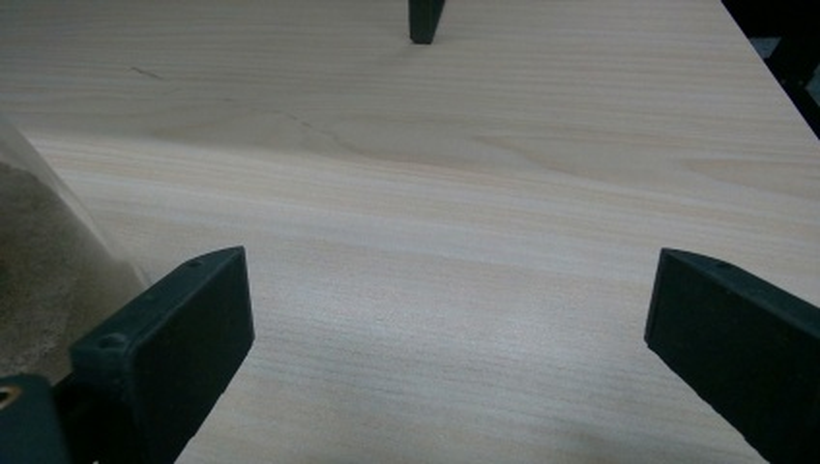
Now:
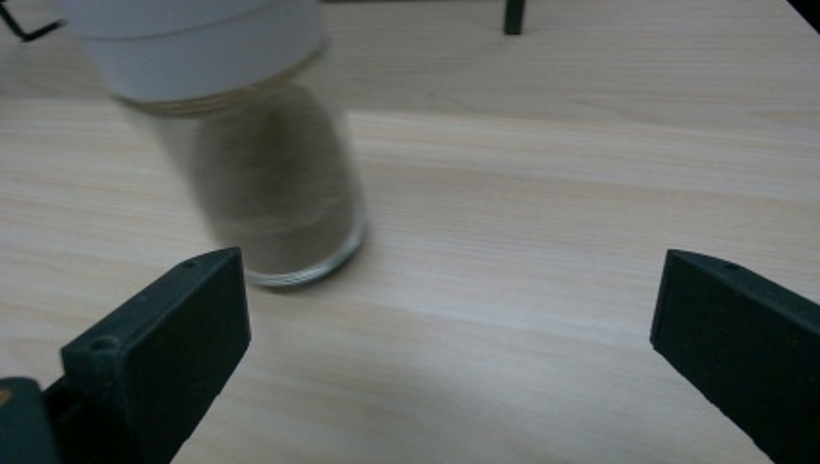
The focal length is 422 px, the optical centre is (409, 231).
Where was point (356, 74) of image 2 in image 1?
[227, 92]
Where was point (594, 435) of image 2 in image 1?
out of view
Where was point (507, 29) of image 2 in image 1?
[414, 37]
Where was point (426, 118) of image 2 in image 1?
[298, 159]
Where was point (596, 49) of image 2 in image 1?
[512, 66]
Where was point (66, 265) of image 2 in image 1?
out of view
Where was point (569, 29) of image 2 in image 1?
[485, 39]
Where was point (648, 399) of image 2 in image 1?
out of view
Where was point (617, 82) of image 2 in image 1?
[531, 112]
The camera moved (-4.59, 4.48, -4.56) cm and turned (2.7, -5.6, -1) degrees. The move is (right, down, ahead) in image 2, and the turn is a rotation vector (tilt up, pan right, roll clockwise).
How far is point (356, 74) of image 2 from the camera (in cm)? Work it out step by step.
Match in image 1: (227, 92)
Lens distortion: small
With the camera's turn undone = (227, 92) rotated by (-2.7, 5.6, 1) degrees = (278, 116)
Shift in x = 278 - 356 = -78 px
Pixels from centre = 278 - 409 = -131 px
Depth = (focal length × move right - pixels from centre × move ahead) / shift = (422 × (-4.59) - (-131) × (-4.56)) / (-78) = (-1936.98 - 597.36) / (-78) = -2534.34 / (-78) = 32.5 cm
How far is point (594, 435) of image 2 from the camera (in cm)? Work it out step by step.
Match in image 1: out of view, so can't triangulate
Depth by eye ≈ 12.9 cm
